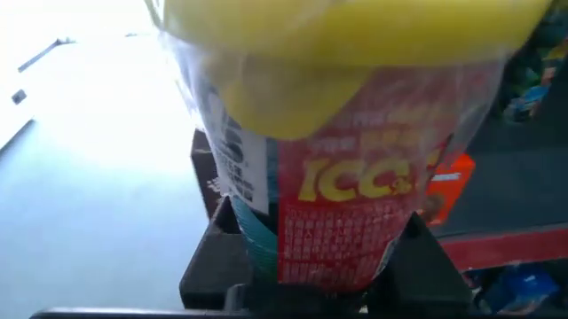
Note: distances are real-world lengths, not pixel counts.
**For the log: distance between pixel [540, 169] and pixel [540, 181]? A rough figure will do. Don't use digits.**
Twenty-two millimetres.

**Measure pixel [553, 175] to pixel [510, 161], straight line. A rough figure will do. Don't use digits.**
Forty-two millimetres.

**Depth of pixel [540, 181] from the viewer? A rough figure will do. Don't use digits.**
Three hundred twenty-four millimetres.

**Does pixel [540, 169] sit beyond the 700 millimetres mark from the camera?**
No.

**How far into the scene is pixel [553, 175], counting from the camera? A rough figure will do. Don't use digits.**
Three hundred thirty millimetres.

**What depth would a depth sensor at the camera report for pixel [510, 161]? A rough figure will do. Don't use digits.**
Three hundred forty-eight millimetres.

